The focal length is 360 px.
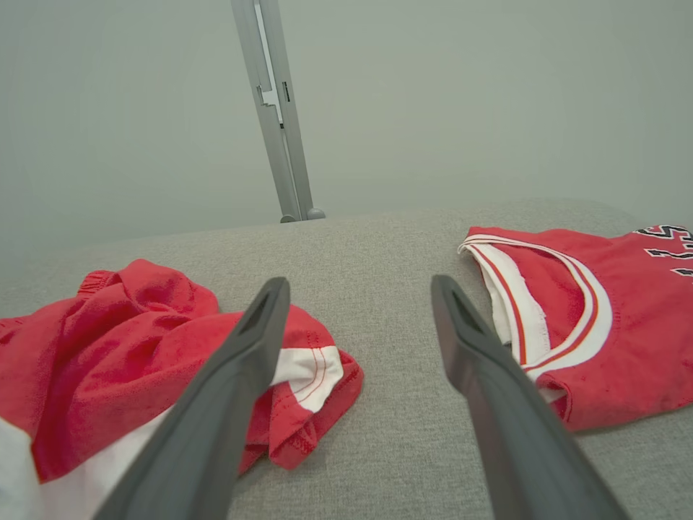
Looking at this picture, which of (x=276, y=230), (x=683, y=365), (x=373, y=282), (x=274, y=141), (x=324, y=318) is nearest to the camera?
(x=683, y=365)

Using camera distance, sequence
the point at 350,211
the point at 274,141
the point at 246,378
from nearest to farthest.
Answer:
the point at 246,378 → the point at 274,141 → the point at 350,211

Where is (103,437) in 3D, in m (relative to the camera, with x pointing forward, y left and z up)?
(0.174, 0.122, -0.089)

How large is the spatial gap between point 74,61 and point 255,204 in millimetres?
420

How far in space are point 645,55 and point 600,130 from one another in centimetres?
14.8

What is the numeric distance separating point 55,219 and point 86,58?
371mm

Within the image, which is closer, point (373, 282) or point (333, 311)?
point (333, 311)

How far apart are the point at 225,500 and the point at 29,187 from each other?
98.8 cm

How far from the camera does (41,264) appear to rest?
439mm

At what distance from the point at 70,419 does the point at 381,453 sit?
0.16 m

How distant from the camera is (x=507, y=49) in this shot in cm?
64.7

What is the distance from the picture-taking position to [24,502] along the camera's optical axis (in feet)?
0.47

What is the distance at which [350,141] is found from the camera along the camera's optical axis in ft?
2.40

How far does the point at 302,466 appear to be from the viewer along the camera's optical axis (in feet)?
0.63

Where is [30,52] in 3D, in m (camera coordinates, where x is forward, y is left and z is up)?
(0.625, 0.584, 0.385)

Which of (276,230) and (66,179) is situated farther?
(66,179)

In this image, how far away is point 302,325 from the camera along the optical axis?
0.703 feet

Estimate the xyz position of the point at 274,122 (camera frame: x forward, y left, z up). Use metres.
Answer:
(0.708, 0.143, 0.274)

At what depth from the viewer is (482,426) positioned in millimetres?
73

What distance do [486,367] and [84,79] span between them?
2.831ft

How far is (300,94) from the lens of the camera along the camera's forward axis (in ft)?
2.26

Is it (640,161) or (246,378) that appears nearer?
(246,378)

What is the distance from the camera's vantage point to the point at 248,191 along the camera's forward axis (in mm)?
776
